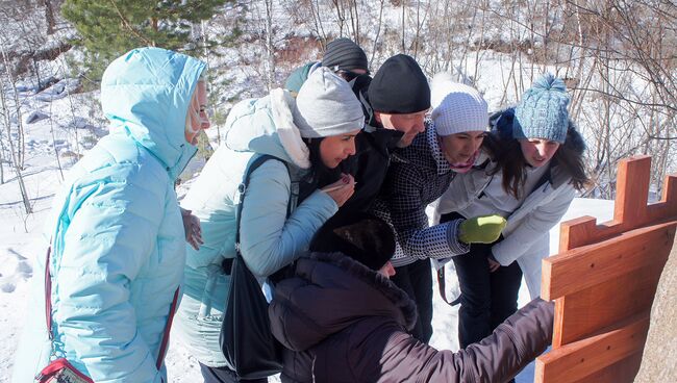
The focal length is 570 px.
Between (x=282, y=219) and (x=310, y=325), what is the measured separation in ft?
1.37

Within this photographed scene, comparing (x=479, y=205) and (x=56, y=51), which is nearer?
(x=479, y=205)

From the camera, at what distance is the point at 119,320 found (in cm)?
135

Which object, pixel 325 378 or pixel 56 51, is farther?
pixel 56 51

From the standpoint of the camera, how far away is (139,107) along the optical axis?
4.91 feet

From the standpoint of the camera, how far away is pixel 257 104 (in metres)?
1.92

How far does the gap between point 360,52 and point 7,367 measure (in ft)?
9.03

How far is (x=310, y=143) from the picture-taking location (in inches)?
73.1

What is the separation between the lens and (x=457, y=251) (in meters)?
2.25

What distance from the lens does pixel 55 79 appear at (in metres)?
21.3

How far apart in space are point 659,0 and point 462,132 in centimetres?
312

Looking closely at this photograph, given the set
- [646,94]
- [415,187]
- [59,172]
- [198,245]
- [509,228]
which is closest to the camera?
[198,245]

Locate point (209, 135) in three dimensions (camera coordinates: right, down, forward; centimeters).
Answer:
(-374, -162, 1659)

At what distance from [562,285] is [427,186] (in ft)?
3.69

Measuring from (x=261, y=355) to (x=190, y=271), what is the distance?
15.7 inches

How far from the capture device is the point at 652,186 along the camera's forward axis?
9484mm

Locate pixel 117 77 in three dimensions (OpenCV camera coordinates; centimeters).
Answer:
(-59, -31, 153)

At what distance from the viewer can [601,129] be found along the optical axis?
7086 millimetres

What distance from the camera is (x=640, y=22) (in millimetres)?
5293

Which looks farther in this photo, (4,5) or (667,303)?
(4,5)

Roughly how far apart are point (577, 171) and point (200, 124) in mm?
1630

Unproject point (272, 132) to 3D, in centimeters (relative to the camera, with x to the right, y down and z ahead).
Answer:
(-20, -18, 176)

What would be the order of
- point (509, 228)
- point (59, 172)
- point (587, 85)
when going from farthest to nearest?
point (59, 172)
point (587, 85)
point (509, 228)
